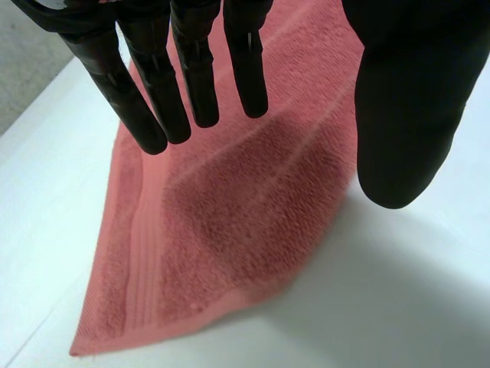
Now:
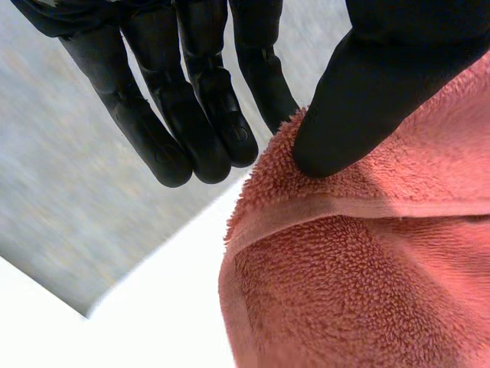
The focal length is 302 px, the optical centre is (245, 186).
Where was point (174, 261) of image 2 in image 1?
[30, 124]
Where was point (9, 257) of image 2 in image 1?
out of view
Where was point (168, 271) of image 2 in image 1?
[24, 134]
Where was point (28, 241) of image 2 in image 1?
out of view
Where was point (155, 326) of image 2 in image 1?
[13, 178]
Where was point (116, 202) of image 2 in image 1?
out of view
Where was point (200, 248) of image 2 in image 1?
[54, 104]
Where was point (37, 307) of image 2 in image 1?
out of view
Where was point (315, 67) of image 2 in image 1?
out of view
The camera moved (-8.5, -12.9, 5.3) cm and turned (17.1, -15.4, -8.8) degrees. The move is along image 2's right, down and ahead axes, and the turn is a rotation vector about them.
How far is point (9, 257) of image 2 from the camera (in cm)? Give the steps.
Same point in image 1: out of view, so can't triangulate
Depth ≈ 57.1 cm
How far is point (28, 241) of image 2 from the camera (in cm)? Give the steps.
Same point in image 1: out of view, so can't triangulate
Depth ≈ 57.9 cm
